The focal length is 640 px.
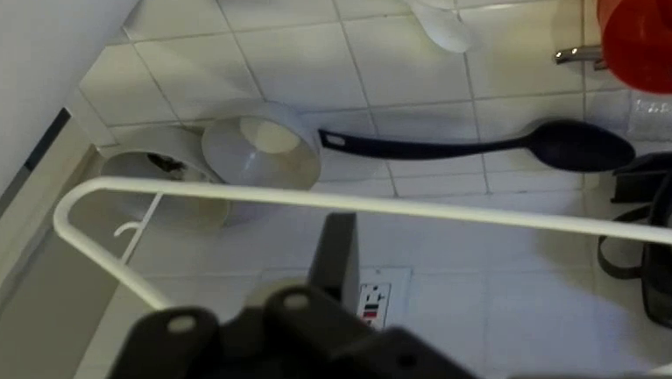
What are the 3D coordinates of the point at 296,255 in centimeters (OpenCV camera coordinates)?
(-4.4, 7.6, 75.9)

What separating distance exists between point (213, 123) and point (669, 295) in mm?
478

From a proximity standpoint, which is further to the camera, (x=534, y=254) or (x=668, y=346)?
(x=534, y=254)

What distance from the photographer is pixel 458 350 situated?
62.2 centimetres

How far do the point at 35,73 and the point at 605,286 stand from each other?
525mm

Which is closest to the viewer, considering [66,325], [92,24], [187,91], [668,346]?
[92,24]

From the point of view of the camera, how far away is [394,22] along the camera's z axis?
1.941ft

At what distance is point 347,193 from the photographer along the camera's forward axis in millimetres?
799

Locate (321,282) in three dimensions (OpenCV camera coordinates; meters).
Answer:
(-0.002, 0.018, 0.127)

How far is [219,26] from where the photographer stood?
642 mm

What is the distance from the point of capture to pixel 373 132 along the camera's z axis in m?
0.712

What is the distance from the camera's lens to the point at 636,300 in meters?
0.600

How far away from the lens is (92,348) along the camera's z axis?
29.96 inches

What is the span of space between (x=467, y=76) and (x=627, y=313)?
0.907ft

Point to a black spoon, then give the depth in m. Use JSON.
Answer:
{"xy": [579, 146], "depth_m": 0.629}

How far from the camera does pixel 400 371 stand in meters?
0.090

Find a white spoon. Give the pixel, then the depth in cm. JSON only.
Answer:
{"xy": [447, 29], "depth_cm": 57.9}

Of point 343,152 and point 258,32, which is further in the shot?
point 343,152

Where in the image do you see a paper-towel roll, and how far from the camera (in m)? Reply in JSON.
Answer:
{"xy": [16, 2], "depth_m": 0.439}

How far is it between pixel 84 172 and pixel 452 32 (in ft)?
2.053
